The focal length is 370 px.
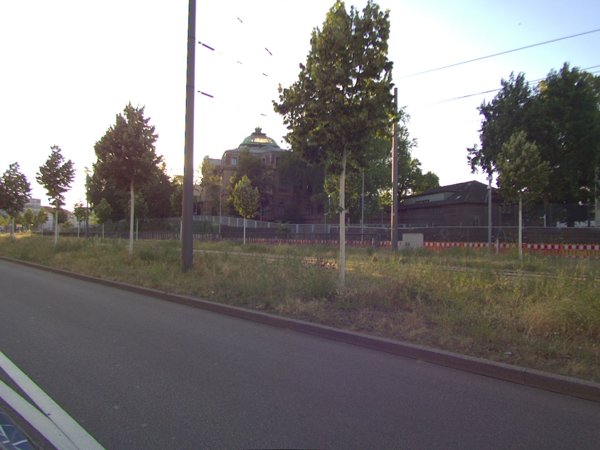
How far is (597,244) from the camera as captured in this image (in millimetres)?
28381

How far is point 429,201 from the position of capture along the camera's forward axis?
67.3 metres

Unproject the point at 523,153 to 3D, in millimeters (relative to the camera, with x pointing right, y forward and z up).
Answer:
(10193, 17469, 3176)

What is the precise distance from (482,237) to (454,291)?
94.1ft

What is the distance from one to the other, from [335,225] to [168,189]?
37495 mm

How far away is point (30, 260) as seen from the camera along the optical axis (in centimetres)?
1665

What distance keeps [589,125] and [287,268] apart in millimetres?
32477

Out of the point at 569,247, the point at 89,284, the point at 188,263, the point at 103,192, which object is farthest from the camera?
the point at 103,192

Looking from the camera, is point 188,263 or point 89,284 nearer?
point 89,284

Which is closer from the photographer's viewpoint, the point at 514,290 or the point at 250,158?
the point at 514,290

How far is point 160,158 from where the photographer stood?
46.4ft

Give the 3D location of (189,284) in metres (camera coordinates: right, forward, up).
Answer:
(-2.68, 9.02, -1.40)

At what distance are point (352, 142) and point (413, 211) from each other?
67.7 metres

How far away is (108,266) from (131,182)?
11.1 feet

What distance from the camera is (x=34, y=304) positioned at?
7.26m

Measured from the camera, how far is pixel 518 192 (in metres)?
18.5

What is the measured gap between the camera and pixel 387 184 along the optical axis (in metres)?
54.8

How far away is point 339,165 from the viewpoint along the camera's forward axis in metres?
8.02

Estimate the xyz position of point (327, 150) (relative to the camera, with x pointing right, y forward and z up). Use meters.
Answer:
(0.59, 7.90, 1.53)

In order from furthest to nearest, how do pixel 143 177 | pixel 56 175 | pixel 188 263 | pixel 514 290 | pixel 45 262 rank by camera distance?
pixel 56 175 > pixel 45 262 > pixel 143 177 > pixel 188 263 > pixel 514 290

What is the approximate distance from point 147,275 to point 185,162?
359 cm

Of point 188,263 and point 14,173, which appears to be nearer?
point 188,263

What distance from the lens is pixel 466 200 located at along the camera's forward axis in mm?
58063
